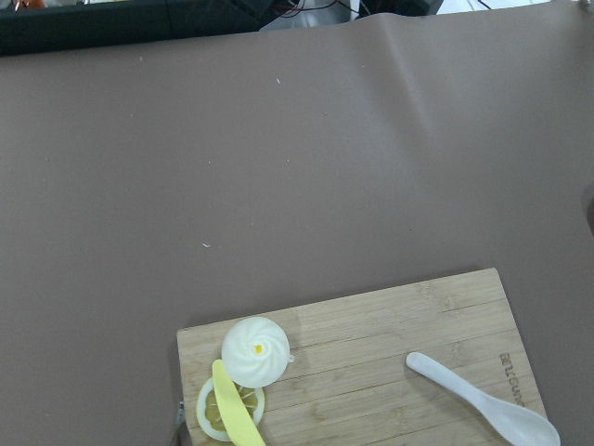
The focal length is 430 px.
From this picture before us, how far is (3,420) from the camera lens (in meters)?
0.367

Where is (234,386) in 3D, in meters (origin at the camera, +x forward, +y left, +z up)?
(0.378, 0.055, -0.141)

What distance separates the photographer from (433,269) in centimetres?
46.3

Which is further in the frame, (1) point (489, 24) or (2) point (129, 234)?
(1) point (489, 24)

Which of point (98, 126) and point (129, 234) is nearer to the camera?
point (129, 234)

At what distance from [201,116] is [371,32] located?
0.819 feet

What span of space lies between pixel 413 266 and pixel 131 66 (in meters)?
0.390

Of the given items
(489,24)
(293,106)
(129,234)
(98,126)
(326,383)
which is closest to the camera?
(326,383)

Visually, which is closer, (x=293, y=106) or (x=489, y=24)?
(x=293, y=106)

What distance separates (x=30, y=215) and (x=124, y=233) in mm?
94

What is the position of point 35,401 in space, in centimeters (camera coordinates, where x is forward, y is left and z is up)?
(37.5, 22.8, -15.4)

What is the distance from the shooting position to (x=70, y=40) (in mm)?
482

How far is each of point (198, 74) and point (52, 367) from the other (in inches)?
13.47

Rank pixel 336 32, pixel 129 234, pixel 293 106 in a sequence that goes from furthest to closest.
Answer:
pixel 336 32, pixel 293 106, pixel 129 234

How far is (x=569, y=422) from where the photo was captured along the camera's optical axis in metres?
0.428

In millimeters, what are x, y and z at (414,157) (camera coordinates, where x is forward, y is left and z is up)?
(505, -137, 80)

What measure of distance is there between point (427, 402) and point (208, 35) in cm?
47.5

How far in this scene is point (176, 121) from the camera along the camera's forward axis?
482 millimetres

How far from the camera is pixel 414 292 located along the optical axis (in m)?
0.439

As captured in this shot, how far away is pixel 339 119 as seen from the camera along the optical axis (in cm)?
51.0

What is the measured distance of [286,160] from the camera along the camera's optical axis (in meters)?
0.484

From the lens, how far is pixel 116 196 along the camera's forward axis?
0.445 meters

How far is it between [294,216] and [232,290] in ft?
0.334
